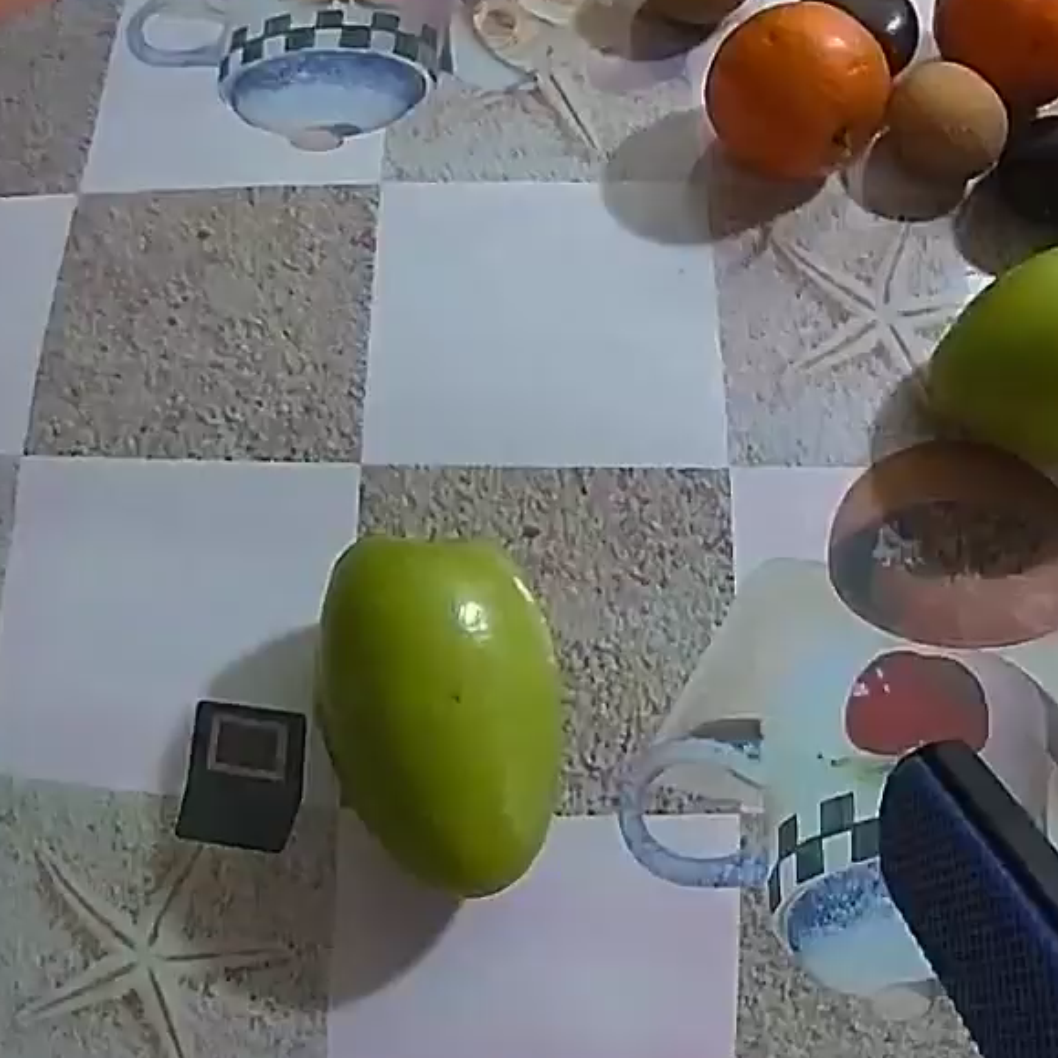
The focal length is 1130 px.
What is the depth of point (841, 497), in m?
0.193
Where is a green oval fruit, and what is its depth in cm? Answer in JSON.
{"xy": [441, 713], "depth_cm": 15.4}
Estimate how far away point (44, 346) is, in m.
0.222
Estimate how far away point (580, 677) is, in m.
0.186
